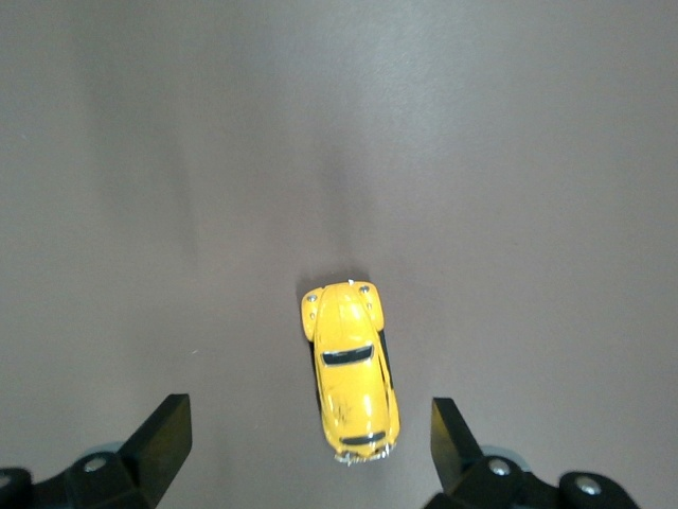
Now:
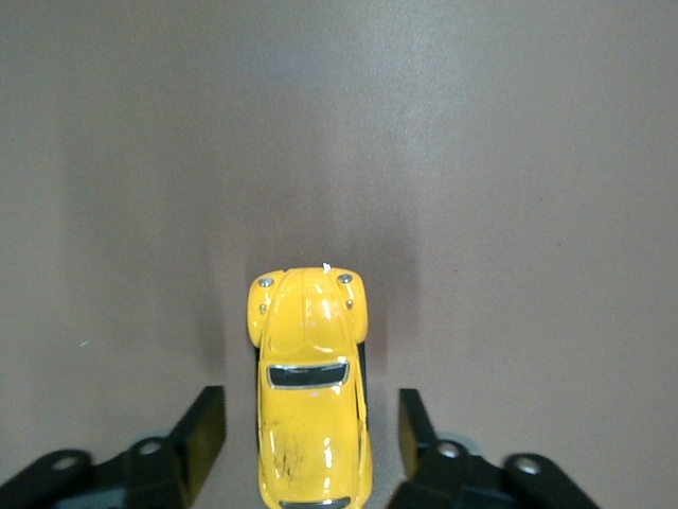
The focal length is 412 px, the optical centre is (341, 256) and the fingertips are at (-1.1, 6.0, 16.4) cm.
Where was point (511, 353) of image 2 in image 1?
[487, 326]
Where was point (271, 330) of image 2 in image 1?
[320, 329]
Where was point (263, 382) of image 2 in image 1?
[319, 363]
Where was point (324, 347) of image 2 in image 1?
[356, 336]
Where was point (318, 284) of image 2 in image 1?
[347, 295]
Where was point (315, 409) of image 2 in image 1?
[355, 377]
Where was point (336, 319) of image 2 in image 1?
[361, 317]
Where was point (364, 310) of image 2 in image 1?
[380, 309]
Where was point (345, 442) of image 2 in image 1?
[377, 397]
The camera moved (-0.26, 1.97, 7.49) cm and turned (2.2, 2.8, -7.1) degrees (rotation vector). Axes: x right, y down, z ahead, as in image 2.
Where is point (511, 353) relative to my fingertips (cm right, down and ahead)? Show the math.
Match in image 1: (487, 326)
Lens distortion: small
Corrected for the turn = (487, 326) rotated by (-2.2, -2.8, 7.1) degrees = (455, 357)
Parallax in x = 455 - 511 = -56 px
Pixels from centre = 455 - 341 = 114 px
Depth = (focal length × move right - pixels from centre × move ahead) / parallax = (412 × (-0.26) - 114 × 7.49) / (-56) = (-107.12 - 853.86) / (-56) = -960.98 / (-56) = 17.2 cm
Right of the camera = (x - centre x) × depth / focal length = (511 - 341) × 17.2 / 412 = 7.1 cm
Down from the camera = (y - centre y) × depth / focal length = (353 - 256) × 17.2 / 412 = 4.0 cm
Offset = (right, down, depth) - fingertips = (7.1, 4.0, 17.2) - (-1.1, 6.0, 16.4) = (8.2, -2.0, 0.8) cm
Between the fingers? no
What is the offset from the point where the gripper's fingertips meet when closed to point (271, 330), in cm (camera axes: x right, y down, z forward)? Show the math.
Match in image 1: (320, 329)
Lens distortion: small
Corrected for the turn = (320, 329) rotated by (-2.2, -2.8, 7.1) degrees = (290, 341)
Parallax in x = 290 - 271 = 19 px
Pixels from centre = 290 - 341 = -51 px
Depth = (focal length × move right - pixels from centre × move ahead) / parallax = (412 × (-0.26) - (-51) × 7.49) / 19 = (-107.12 - (-381.99)) / 19 = 274.87 / 19 = 14.5 cm
Right of the camera = (x - centre x) × depth / focal length = (271 - 341) × 14.5 / 412 = -2.5 cm
Down from the camera = (y - centre y) × depth / focal length = (330 - 256) × 14.5 / 412 = 2.6 cm
Offset = (right, down, depth) - fingertips = (-2.5, 2.6, 14.5) - (-1.1, 6.0, 16.4) = (-1.4, -3.4, -1.9) cm
Between the fingers? no
